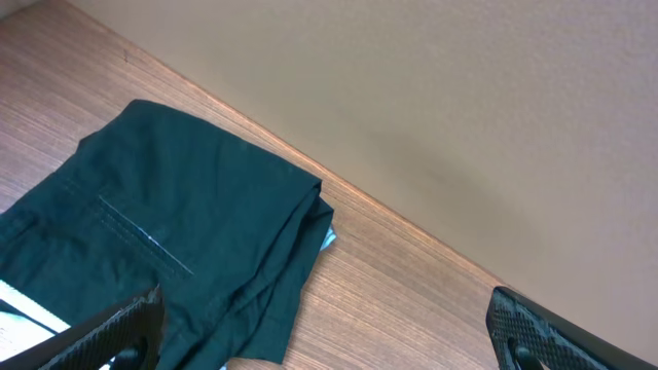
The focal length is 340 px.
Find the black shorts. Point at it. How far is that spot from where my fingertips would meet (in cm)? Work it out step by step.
Where the fingertips would meet: at (326, 304), depth ~ 9.5 cm
Black shorts: at (185, 216), depth ~ 36.5 cm
Ahead = object depth - fingertip depth = 36.5 - 9.5 = 27.0 cm
Right of the fingertips ~ -15.7 cm
Down from the fingertips ~ -0.1 cm
Distance = sqrt(ahead**2 + right**2 + down**2) = sqrt(27.0**2 + (-15.7)**2 + (-0.1)**2) = 31.2 cm
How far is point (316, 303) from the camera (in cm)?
42.0
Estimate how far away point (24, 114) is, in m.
0.403
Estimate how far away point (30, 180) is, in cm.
37.2
